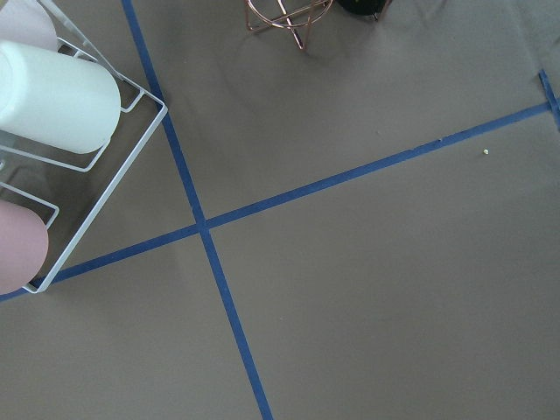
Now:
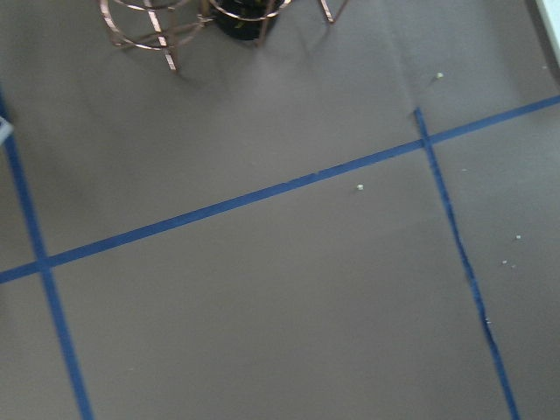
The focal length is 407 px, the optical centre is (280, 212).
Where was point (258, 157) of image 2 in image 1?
[384, 126]
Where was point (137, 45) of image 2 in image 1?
[275, 25]
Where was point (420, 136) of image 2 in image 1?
[546, 99]
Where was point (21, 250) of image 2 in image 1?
[183, 214]
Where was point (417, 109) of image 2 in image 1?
[542, 72]
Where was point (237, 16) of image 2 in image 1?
out of view
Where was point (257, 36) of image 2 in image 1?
[376, 10]
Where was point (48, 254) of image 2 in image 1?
[205, 217]
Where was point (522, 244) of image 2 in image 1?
out of view
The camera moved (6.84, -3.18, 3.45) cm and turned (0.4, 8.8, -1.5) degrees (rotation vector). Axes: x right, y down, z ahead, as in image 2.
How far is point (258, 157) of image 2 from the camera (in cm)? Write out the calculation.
Same point in image 1: (384, 126)
Lens distortion: small
Without the rotation = (384, 126) rotated by (-0.4, -8.8, 1.5) degrees = (321, 133)
Shift in x = 321 - 258 = 63 px
Pixels from centre = 321 - 280 = 41 px
Depth = (focal length * move right - pixels from centre * move ahead) / shift = (407 * 6.84 - 41 * 3.45) / 63 = (2783.88 - 141.45) / 63 = 2642.43 / 63 = 41.9 cm
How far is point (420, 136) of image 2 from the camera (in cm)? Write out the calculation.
Same point in image 1: (546, 99)
Lens distortion: small
Without the rotation = (546, 99) rotated by (-0.4, -8.8, 1.5) degrees = (466, 117)
Shift in x = 466 - 420 = 46 px
Pixels from centre = 466 - 280 = 186 px
Depth = (focal length * move right - pixels from centre * move ahead) / shift = (407 * 6.84 - 186 * 3.45) / 46 = (2783.88 - 641.7) / 46 = 2142.18 / 46 = 46.6 cm
